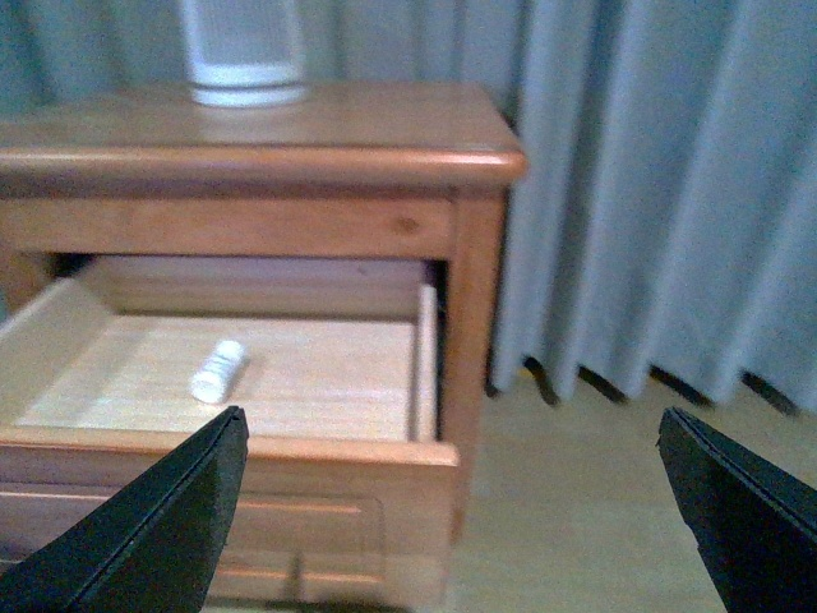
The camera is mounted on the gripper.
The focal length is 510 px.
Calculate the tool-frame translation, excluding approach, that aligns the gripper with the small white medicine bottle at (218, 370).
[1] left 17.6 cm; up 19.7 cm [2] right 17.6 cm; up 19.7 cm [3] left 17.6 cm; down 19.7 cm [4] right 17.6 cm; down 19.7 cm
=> 3
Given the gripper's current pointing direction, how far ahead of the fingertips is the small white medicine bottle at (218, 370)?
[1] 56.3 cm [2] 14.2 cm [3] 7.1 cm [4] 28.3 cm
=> 4
